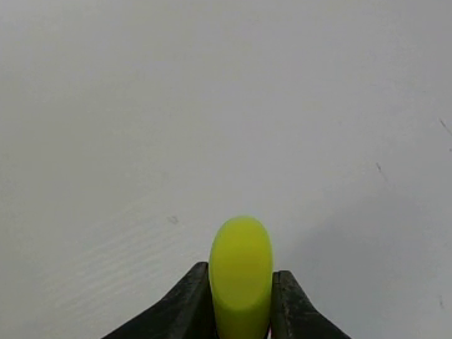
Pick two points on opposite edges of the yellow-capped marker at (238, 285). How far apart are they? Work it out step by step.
Real size ≈ 1.5 cm
Edge pixels: (211, 285), (271, 285)
Size in the image = 271 − 211 = 60 px
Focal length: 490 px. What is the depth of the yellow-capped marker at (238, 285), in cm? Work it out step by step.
Distance from the camera = focal length × real size ÷ size in the image = 490 × 1.5 ÷ 60 = 12.2 cm
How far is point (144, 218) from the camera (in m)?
0.336
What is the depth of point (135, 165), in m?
0.344
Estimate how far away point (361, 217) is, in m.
0.349
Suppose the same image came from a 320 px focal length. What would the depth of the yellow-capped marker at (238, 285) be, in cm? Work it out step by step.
Distance from the camera = focal length × real size ÷ size in the image = 320 × 1.5 ÷ 60 = 8.0 cm
